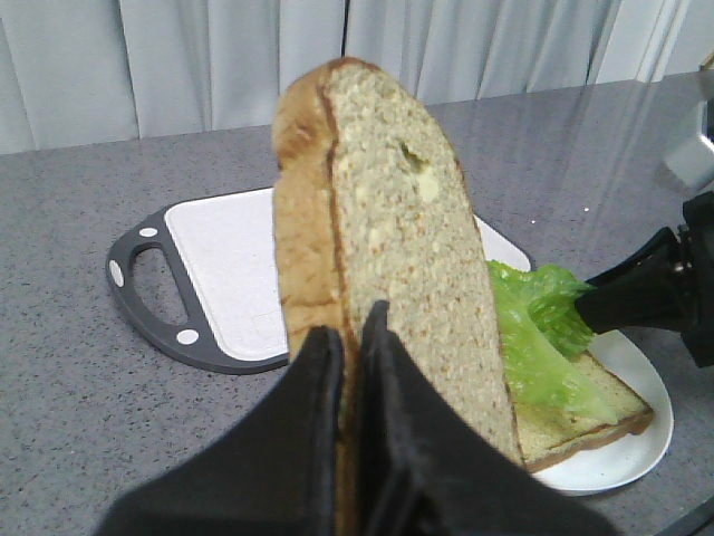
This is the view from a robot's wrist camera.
the spot at (523, 218) depth (centimetres) = 60.4
the spot at (115, 28) or the spot at (712, 495) nearer camera = spot at (712, 495)
distant one of the spot at (16, 233), the spot at (596, 284) = spot at (16, 233)
lens-to-spot at (203, 414) distance (centimetres) = 35.6
camera depth of the spot at (95, 446) (centimetres) = 33.2
